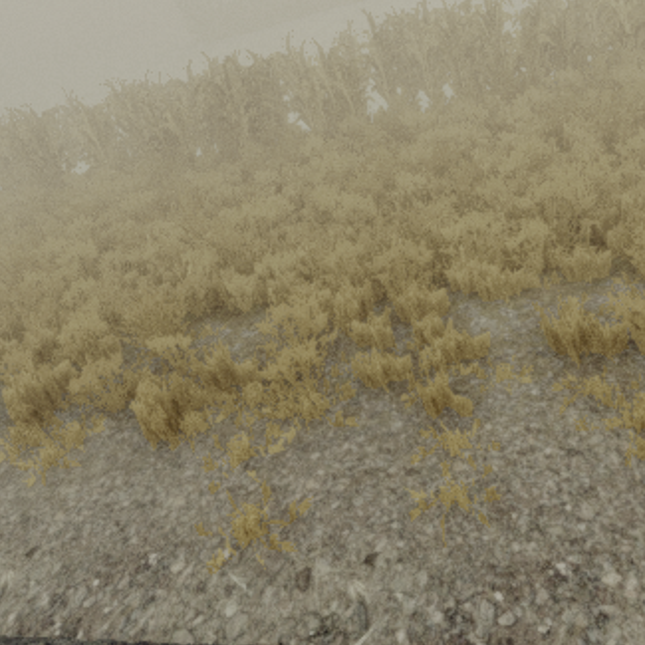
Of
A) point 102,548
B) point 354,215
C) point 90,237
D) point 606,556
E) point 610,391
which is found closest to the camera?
point 606,556

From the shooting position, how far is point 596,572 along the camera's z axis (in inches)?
135

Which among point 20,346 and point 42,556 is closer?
point 42,556

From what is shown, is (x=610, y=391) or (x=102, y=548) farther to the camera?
(x=102, y=548)

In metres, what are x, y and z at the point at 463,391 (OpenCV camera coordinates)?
(1.03, 0.49, 4.82)

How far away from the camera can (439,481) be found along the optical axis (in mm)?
4197

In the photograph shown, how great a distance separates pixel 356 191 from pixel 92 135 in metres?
8.36

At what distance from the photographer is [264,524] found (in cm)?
420

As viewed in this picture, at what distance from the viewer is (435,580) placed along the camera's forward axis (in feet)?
11.9

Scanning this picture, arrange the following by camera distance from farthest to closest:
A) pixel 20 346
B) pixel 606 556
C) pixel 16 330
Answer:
1. pixel 16 330
2. pixel 20 346
3. pixel 606 556

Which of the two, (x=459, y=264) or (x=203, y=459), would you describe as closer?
(x=203, y=459)

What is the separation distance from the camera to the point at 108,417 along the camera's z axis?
5863mm

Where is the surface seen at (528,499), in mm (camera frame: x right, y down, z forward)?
(1201, 1009, 3906)

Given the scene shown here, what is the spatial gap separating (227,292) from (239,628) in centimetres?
411

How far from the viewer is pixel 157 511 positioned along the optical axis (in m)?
4.69

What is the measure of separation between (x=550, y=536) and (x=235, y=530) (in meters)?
1.91

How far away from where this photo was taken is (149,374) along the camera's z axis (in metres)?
5.90

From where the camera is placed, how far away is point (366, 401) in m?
5.03

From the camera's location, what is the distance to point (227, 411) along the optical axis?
5.43 m

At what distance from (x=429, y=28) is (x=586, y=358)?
8.08m

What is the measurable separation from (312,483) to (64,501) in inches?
80.5

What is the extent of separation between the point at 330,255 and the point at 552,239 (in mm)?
2165

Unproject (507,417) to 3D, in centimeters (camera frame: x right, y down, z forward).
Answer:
(125, 62, 448)
